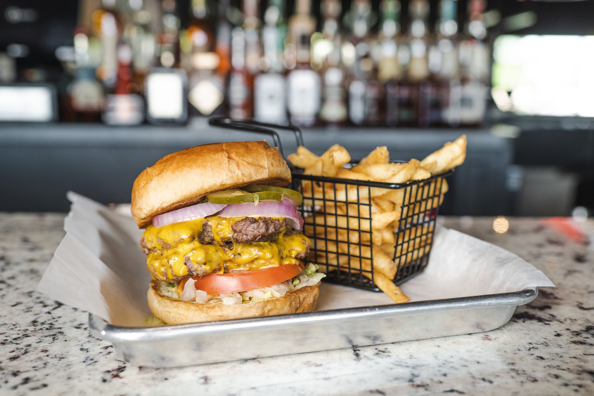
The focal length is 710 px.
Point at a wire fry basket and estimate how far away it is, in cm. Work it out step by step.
Position in the image: (361, 220)
Endpoints: (209, 122), (427, 259)
Apparent span = √((427 − 209)² + (259 − 122)²) = 257 px
True span ≈ 19.1 cm
Depth = focal length × true span / apparent span = 710 × 19.1 / 257 = 52.8 cm
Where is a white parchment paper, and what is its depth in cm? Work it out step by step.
Position in the image: (126, 270)
Endpoints: (51, 263), (550, 281)
Apparent span = √((550 − 51)² + (281 − 263)²) = 499 px
True span ≈ 35.8 cm
Depth = focal length × true span / apparent span = 710 × 35.8 / 499 = 50.9 cm
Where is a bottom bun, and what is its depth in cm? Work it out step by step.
Position in the image: (229, 312)
Endpoints: (150, 309), (316, 303)
Apparent span = √((316 − 150)² + (309 − 303)²) = 166 px
True span ≈ 10.3 cm
Depth = focal length × true span / apparent span = 710 × 10.3 / 166 = 44.1 cm
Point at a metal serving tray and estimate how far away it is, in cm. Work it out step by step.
Position in the image: (309, 330)
Endpoints: (99, 337), (534, 298)
Apparent span = √((534 − 99)² + (337 − 298)²) = 437 px
True span ≈ 24.5 cm
Depth = focal length × true span / apparent span = 710 × 24.5 / 437 = 39.8 cm
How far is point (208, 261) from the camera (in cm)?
44.6
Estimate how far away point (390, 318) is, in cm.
40.7
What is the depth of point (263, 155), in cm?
45.4
